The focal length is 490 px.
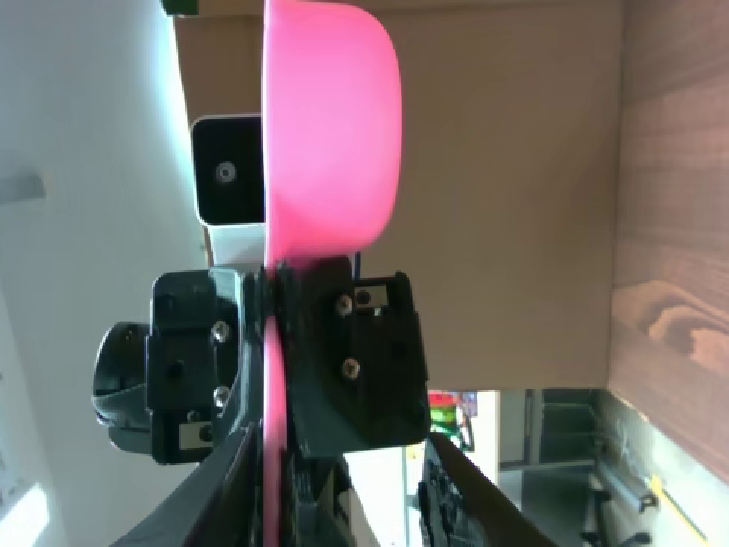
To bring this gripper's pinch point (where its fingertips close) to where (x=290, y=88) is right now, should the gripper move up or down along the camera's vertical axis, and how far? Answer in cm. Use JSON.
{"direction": "up", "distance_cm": 7.6}

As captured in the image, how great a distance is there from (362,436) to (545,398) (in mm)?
2702

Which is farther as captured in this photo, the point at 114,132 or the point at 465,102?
the point at 114,132

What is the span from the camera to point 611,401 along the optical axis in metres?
2.416

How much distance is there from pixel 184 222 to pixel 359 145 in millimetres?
2202

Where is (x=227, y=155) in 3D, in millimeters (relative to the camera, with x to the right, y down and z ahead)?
(-52, -44, 182)

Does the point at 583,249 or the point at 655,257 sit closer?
the point at 655,257

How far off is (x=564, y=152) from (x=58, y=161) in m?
2.076

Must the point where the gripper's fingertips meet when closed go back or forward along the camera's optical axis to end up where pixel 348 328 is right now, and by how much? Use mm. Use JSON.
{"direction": "forward", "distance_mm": 66}

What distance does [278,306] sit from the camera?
102mm

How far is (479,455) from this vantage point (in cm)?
225.7

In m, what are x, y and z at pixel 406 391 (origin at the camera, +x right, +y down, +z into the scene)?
(0.014, 0.041, 0.174)

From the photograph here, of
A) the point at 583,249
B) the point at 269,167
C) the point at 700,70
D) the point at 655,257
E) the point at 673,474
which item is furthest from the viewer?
the point at 673,474

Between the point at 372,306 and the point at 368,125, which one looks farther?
the point at 372,306

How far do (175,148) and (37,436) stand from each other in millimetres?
1504

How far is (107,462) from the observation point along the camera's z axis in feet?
7.788

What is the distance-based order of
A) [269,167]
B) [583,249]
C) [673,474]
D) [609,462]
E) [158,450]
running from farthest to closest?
[609,462] > [673,474] > [583,249] > [158,450] > [269,167]

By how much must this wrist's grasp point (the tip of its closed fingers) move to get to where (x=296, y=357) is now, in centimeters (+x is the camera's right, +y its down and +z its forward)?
(-0.9, -1.7, 0.8)

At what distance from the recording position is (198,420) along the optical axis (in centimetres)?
17.5

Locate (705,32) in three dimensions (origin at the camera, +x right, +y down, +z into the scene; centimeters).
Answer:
(44.0, -31.1, 65.2)

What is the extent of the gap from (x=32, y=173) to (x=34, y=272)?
1.450ft

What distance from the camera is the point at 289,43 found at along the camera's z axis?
4.39 inches

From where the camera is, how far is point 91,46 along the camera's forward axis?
6.480ft

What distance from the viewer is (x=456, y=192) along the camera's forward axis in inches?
34.30

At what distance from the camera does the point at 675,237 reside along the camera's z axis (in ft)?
2.413

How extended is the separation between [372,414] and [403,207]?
28.64 inches

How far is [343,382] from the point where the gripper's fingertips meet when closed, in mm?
57
